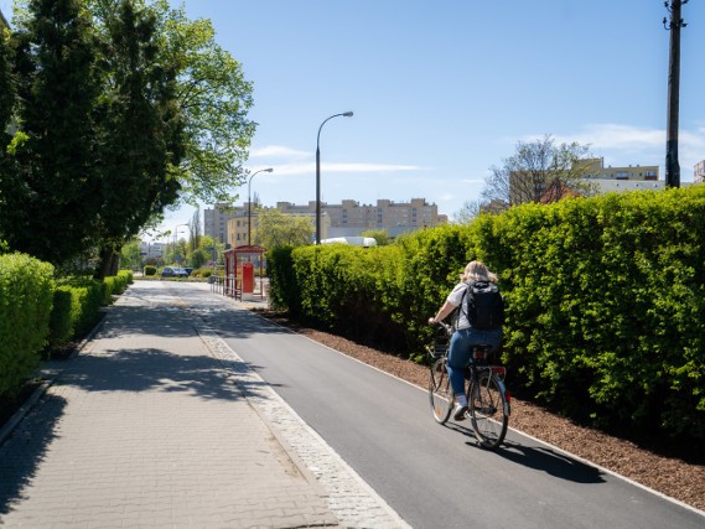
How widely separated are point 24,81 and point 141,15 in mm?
3808

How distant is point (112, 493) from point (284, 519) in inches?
57.1

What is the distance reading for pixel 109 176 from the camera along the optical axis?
15.3m

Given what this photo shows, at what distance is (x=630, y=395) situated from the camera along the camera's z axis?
6.90 meters

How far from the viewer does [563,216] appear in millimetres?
8107

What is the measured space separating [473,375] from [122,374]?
6576 millimetres

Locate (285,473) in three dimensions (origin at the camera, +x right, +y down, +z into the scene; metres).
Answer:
(-0.57, 1.79, 5.91)

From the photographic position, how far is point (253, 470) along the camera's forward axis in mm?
5991

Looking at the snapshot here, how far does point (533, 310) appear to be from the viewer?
875 centimetres

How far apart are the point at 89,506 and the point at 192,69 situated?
3017 centimetres

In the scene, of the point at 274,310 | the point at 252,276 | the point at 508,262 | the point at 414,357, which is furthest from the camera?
the point at 252,276

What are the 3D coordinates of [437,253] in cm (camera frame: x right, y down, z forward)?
(147, -19, 1190)

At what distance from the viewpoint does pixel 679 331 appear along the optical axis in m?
6.23

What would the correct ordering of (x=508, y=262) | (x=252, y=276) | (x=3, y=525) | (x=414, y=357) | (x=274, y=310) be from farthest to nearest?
(x=252, y=276), (x=274, y=310), (x=414, y=357), (x=508, y=262), (x=3, y=525)

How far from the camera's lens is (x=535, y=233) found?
8666 millimetres

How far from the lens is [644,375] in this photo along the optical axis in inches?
262

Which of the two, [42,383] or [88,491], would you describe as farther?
[42,383]

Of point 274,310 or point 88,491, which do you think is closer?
point 88,491

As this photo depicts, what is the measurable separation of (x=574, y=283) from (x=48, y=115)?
12201mm

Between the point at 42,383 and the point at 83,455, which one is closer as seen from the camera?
the point at 83,455

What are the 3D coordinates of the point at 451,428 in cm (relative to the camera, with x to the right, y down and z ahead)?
(114, 188, 796)

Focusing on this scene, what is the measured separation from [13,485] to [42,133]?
1185 cm

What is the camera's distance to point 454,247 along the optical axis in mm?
11287
